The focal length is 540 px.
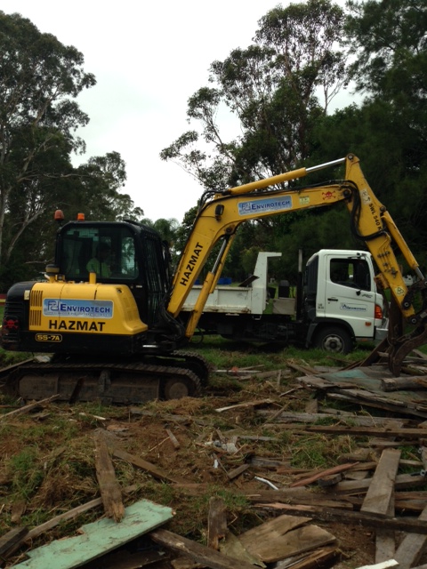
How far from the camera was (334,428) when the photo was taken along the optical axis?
656 centimetres

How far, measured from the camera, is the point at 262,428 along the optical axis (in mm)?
6938

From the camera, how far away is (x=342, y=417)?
23.4 ft

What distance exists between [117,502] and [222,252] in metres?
5.24

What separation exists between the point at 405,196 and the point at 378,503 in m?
13.7

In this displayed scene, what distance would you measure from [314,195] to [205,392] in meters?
3.69

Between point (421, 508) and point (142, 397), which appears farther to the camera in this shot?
point (142, 397)

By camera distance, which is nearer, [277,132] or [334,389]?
[334,389]

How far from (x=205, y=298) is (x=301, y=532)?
5.10 meters

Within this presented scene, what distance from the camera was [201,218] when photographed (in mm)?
8891

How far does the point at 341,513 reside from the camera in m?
4.48

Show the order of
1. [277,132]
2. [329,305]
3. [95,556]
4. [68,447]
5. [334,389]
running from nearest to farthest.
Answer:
[95,556] < [68,447] < [334,389] < [329,305] < [277,132]

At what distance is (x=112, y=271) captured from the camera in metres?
8.81

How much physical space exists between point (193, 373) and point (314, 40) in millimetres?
28625

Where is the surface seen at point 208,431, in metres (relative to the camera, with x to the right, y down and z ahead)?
(-0.06, 1.82, 6.72)

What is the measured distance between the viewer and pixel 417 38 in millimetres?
19859

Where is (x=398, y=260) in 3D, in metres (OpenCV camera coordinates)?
(4.75, -0.63, 13.91)

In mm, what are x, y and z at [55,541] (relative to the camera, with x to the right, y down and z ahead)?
(-1212, 1977, 4172)

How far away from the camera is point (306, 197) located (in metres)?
8.66

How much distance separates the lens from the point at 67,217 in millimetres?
38594

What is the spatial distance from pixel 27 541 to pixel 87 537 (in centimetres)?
47

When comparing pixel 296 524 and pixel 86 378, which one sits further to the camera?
pixel 86 378

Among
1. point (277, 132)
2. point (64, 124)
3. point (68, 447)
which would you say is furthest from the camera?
point (64, 124)
